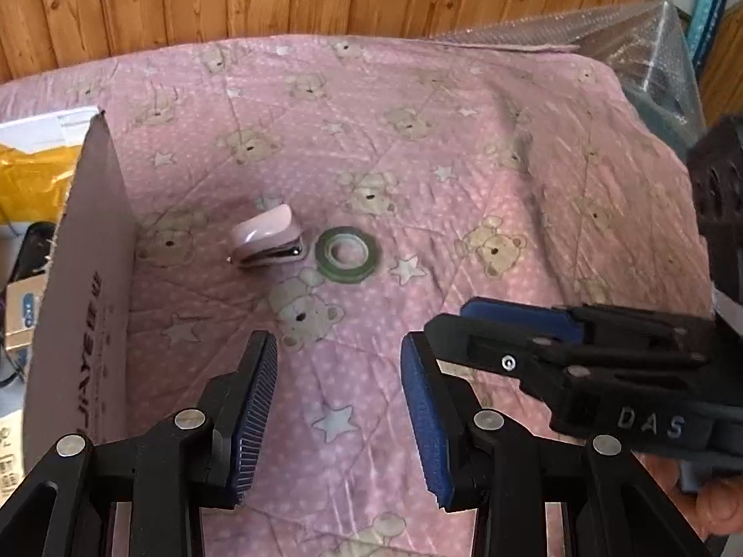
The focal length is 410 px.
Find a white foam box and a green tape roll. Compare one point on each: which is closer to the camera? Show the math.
White foam box: pixel (81, 366), depth: about 16.9 cm
Green tape roll: pixel (348, 274), depth: about 31.0 cm
Comparison: 16.9 < 31.0
Closer to the camera: white foam box
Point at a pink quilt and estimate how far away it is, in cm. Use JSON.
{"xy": [495, 173], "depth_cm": 39.8}
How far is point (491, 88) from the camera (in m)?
0.520
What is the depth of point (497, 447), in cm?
6.8
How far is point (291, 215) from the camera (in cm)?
28.8
